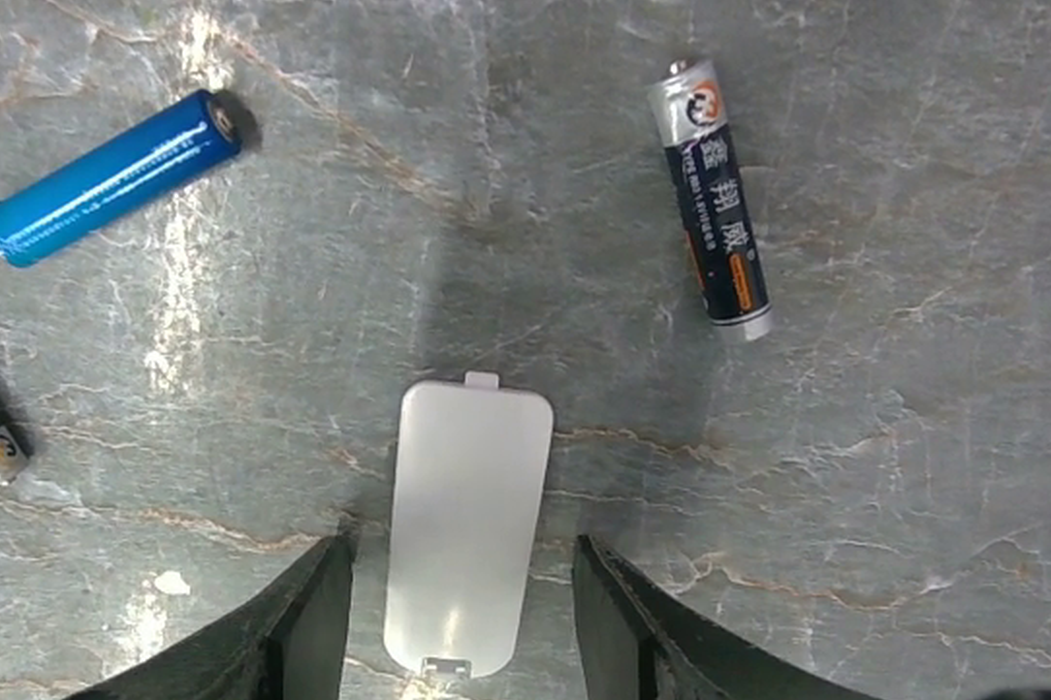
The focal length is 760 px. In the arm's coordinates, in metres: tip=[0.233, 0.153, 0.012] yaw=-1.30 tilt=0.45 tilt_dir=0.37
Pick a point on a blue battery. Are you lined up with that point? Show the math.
Blue battery: pixel (191, 136)
Going straight down, the gripper lands at: (458, 544)
Error right in the image ≈ -0.037 m
Error up in the image ≈ 0.076 m
Image right, in the arm's axes = (cos(yaw), sin(yaw)) = (cos(-1.30), sin(-1.30)) = (0.267, -0.964)
Image up, in the arm's axes = (-sin(yaw), cos(yaw)) = (0.964, 0.267)
Move = error right · image right + error up · image up = -0.037 · (0.267, -0.964) + 0.076 · (0.964, 0.267) = (0.063, 0.056) m
Target = tip + move = (0.233, 0.153) + (0.063, 0.056) = (0.296, 0.209) m
Distance to move = √(0.063² + 0.056²) = 0.084 m
Lined up (within 0.02 m)? 0.084 ≥ 0.02, so no
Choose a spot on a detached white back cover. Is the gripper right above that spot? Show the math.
Detached white back cover: pixel (476, 439)
Going straight down, the gripper lands at: (458, 544)
Error right in the image ≈ 0.003 m
Error up in the image ≈ 0.023 m
Image right, in the arm's axes = (cos(yaw), sin(yaw)) = (cos(-1.30), sin(-1.30)) = (0.267, -0.964)
Image up, in the arm's axes = (-sin(yaw), cos(yaw)) = (0.964, 0.267)
Move = error right · image right + error up · image up = 0.003 · (0.267, -0.964) + 0.023 · (0.964, 0.267) = (0.023, 0.003) m
Target = tip + move = (0.233, 0.153) + (0.023, 0.003) = (0.256, 0.156) m
Distance to move = √(0.023² + 0.003²) = 0.023 m
Lined up (within 0.02 m)? 0.023 ≥ 0.02, so no
